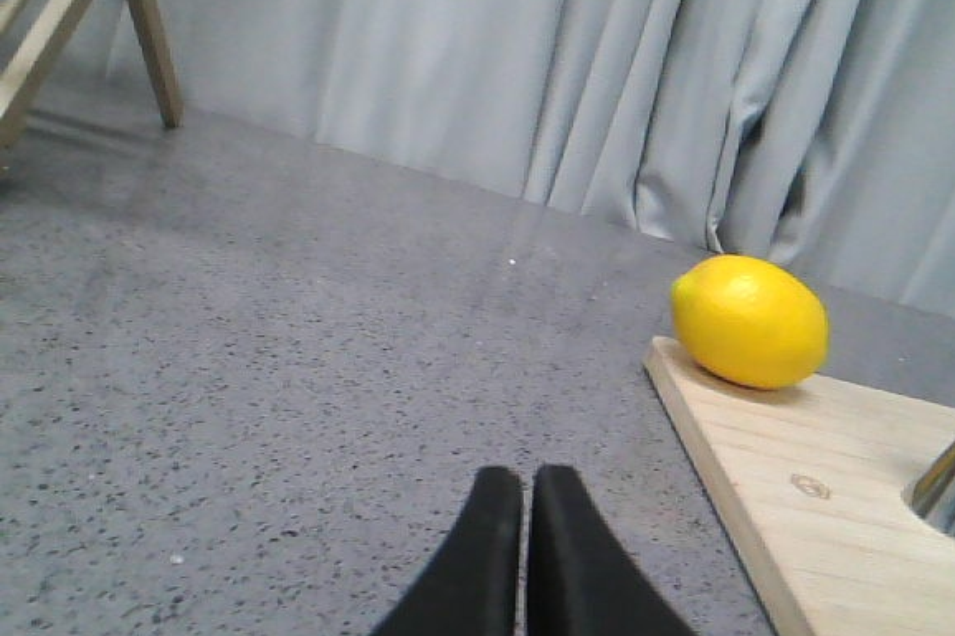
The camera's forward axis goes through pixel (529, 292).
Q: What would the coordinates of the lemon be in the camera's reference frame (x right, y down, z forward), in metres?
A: (0.105, 0.012, 0.393)
